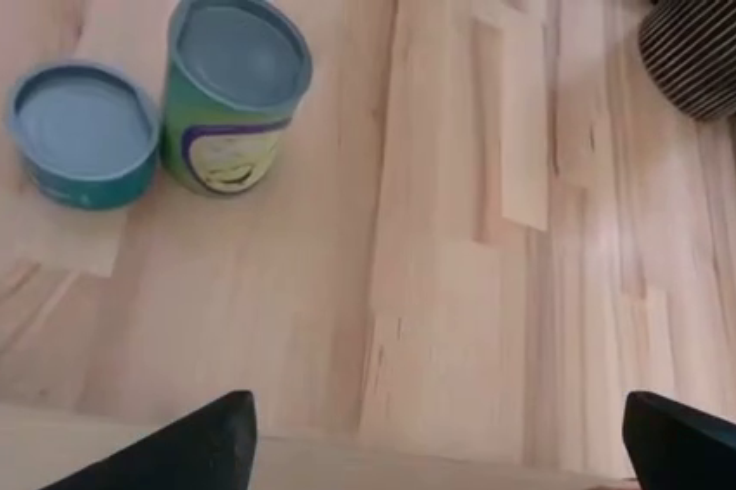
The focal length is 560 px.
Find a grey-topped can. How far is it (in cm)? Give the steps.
Location: (82, 113)
Edges: (74, 206), (90, 63)
Span in the image = sqrt((90 - 74)^2 + (206 - 63)^2) = 144 px
True span: about 7.1 cm
Distance = focal length * true span / span in the image = 560 * 7.1 / 144 = 27.6 cm
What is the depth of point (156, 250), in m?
0.292
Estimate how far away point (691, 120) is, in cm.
54.8
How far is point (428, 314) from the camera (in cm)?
35.2
